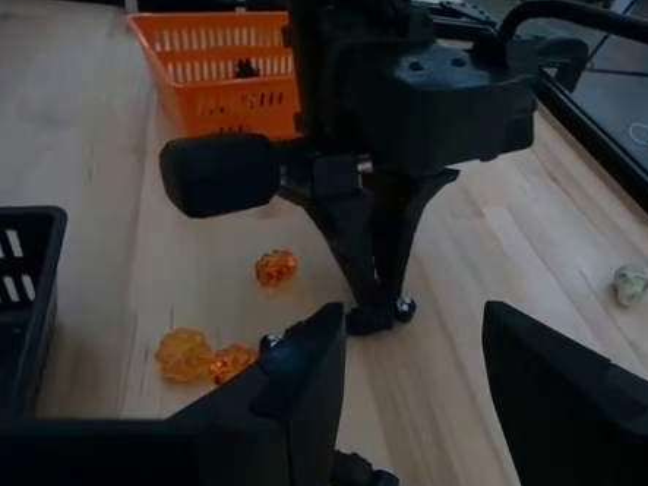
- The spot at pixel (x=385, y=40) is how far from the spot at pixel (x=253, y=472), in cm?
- Around 18.6 cm
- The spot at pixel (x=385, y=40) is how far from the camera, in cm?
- Around 19.7 cm
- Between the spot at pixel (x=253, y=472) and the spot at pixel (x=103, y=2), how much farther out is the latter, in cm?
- Around 45.3 cm
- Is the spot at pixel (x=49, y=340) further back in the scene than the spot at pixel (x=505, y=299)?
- No
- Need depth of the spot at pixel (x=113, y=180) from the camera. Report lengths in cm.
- Around 31.1 cm
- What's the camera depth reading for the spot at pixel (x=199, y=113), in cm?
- Around 32.3 cm
